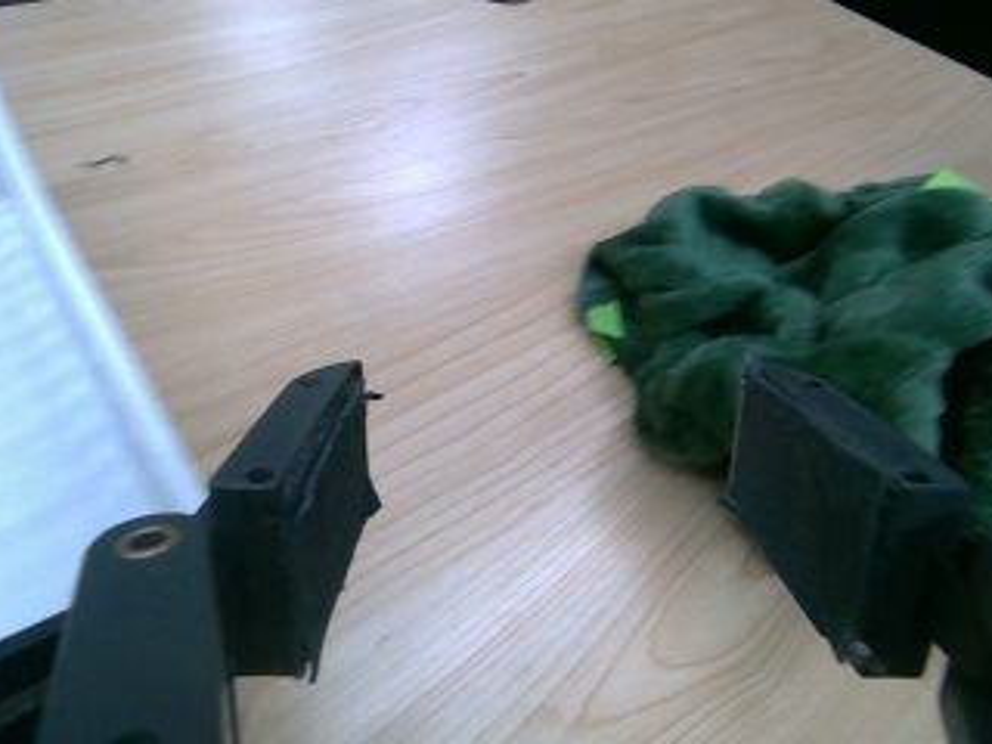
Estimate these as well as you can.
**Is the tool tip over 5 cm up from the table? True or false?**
True

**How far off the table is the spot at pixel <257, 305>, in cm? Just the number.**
0.0

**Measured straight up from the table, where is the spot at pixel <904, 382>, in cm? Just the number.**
7.7

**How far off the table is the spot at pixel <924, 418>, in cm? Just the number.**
7.4

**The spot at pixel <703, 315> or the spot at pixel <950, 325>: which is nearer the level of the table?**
spot at pixel <703, 315>

